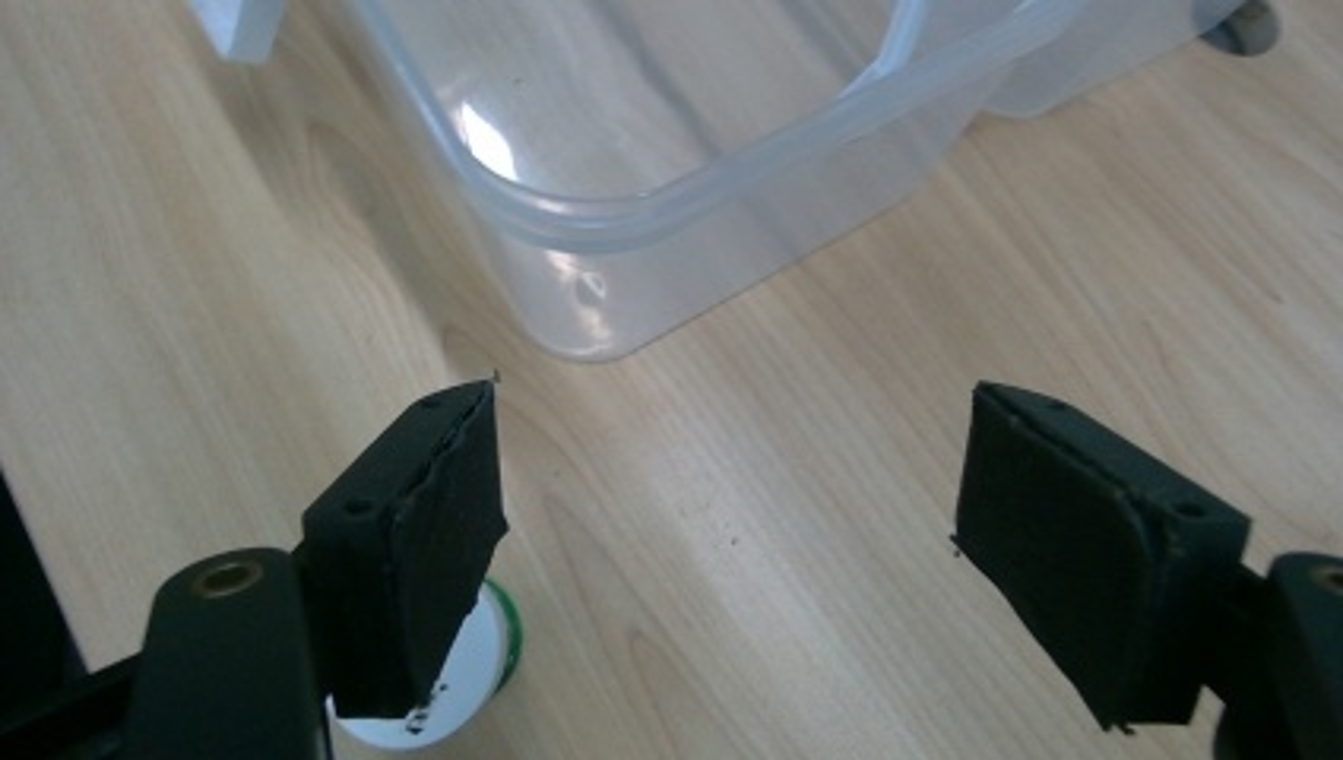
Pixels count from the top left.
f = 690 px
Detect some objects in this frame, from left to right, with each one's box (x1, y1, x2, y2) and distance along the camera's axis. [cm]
1. white plastic object: [326, 586, 519, 750], 15.4 cm
2. clear plastic container: [345, 0, 1204, 361], 26.0 cm

